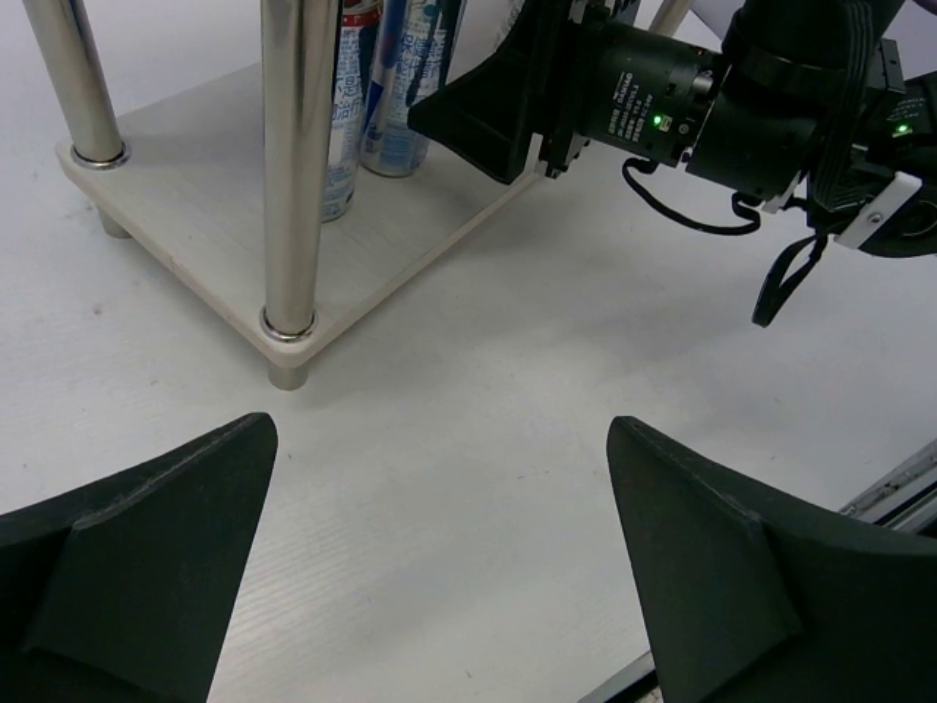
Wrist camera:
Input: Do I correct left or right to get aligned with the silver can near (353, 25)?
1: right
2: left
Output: 2
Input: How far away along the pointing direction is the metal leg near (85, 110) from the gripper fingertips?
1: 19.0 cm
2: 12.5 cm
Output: 1
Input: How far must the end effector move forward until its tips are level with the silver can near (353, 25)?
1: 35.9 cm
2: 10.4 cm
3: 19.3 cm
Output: 3
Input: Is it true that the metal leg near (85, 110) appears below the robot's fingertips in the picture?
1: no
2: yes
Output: 1
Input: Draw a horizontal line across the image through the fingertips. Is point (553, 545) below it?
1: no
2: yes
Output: 2
